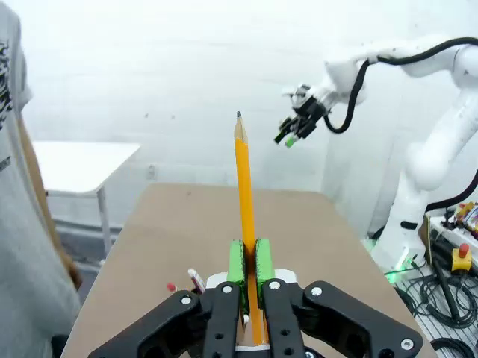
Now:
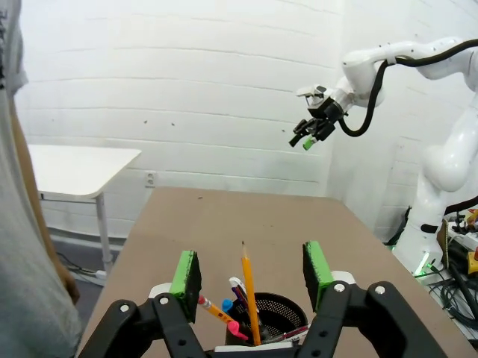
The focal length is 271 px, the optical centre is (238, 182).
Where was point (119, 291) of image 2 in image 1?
[111, 280]
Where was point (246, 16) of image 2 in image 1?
[242, 11]
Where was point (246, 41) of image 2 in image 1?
[241, 36]
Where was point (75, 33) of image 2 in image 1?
[75, 32]
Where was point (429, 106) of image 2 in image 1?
[428, 98]
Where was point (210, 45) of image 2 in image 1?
[206, 40]
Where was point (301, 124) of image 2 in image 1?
[285, 122]
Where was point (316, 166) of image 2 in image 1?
[312, 158]
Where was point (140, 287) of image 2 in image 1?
[130, 277]
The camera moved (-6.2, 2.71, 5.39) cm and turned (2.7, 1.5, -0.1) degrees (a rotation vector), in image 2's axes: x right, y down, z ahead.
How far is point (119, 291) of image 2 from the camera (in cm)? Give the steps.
Match in image 1: (111, 280)
Lens distortion: too large to triangulate
Depth by eye ~ 36.9 cm
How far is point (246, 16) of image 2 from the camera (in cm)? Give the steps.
Match in image 1: (242, 11)
Lens distortion: too large to triangulate
Depth by eye ~ 141.4 cm
